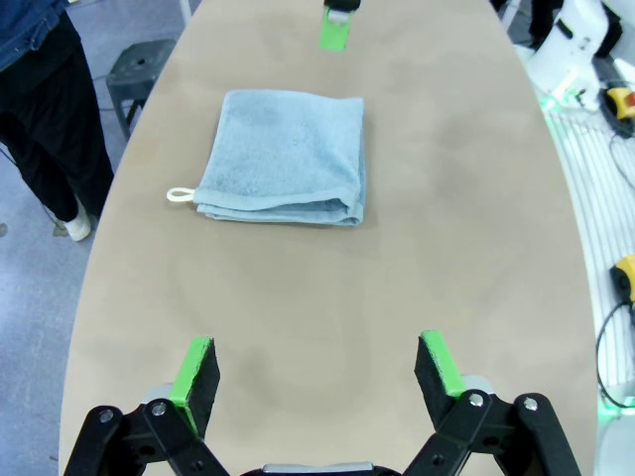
Quick one: depth of pixel (x=71, y=149) in mm? Answer: 810
Say the depth of pixel (x=338, y=139). Report lengths in mm. Answer: 404
Which is nearer to us in this shot, pixel (x=615, y=177) or pixel (x=521, y=326)? Answer: pixel (x=521, y=326)
Tell me the distance between pixel (x=620, y=150) and pixel (x=71, y=149). Report lengths in mm. Answer: 1446
